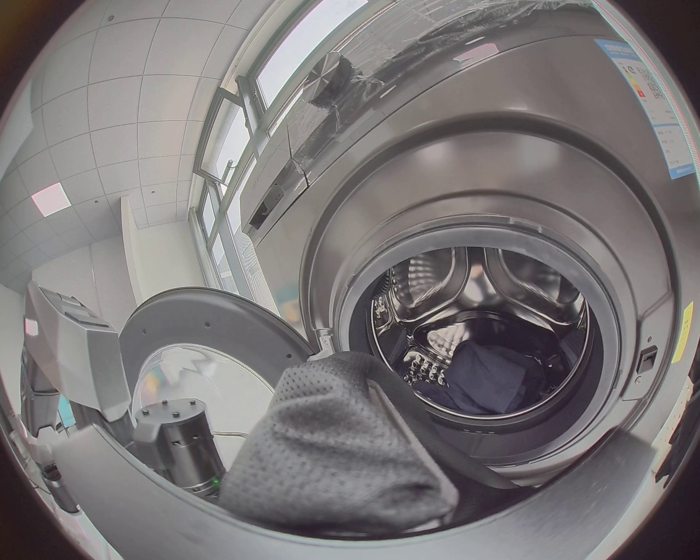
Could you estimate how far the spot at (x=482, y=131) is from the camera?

That's 3.5 in.

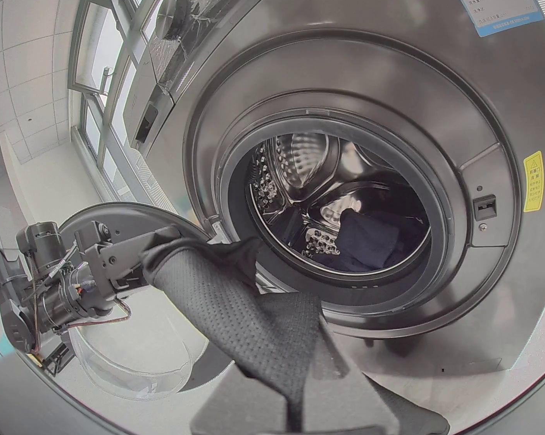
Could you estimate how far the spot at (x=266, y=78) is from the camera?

That's 6.6 in.

